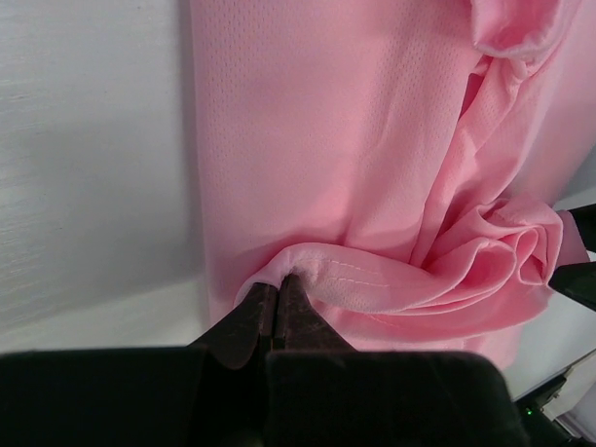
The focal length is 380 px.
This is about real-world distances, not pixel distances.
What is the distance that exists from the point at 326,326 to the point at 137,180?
0.067 metres

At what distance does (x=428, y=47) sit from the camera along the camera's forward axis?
0.393 feet

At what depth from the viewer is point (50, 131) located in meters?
0.092

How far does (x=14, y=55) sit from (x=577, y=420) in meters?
1.050

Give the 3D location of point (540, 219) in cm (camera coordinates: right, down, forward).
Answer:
(11.2, -0.2, 17.5)

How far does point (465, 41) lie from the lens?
0.122 metres

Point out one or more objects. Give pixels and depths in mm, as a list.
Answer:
- pink tee (315,140): 122 mm

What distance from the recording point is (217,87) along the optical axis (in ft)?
0.328

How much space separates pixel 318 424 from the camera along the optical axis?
0.030m

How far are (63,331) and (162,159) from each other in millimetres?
70

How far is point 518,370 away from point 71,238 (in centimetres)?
49.9

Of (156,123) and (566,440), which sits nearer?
(156,123)

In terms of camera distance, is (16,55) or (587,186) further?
(587,186)

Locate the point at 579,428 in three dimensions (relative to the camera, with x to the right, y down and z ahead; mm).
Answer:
(587, 426, 775)

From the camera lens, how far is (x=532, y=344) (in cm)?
40.6

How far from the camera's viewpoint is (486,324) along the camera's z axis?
184 millimetres

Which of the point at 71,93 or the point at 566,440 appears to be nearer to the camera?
the point at 71,93

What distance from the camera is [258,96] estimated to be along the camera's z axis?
105 millimetres
